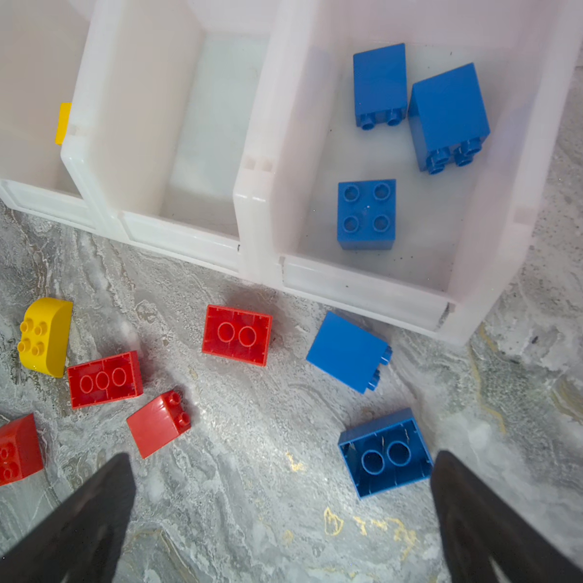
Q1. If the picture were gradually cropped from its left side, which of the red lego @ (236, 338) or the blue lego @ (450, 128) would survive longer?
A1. the blue lego

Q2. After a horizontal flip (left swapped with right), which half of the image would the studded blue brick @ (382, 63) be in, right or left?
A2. left

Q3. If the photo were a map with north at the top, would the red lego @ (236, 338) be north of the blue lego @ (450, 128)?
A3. no

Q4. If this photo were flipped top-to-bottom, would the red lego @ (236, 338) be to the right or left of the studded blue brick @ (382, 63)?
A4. left

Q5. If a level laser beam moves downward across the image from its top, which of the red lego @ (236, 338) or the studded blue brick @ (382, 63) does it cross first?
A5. the studded blue brick

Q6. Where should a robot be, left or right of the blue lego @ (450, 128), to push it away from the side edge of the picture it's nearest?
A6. right

